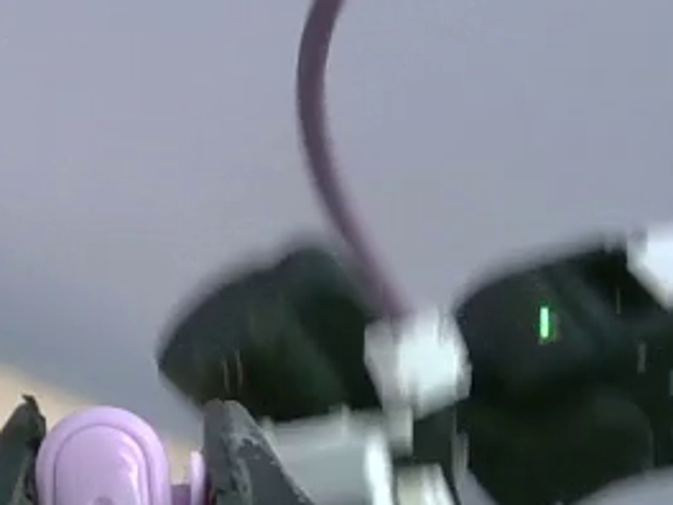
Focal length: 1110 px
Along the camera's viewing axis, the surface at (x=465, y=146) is 75.6 cm out.
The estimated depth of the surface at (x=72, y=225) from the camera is 79.9 cm.
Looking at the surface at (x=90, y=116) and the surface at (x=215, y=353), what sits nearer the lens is the surface at (x=215, y=353).
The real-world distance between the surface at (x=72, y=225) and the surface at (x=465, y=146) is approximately 28.5 cm.
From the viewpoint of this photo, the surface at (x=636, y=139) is 74.6 cm away.
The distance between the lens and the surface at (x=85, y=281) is 81.4 cm.
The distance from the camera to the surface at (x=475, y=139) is 75.4 cm.
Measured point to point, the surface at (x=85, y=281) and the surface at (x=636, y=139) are 39.2 cm apart.
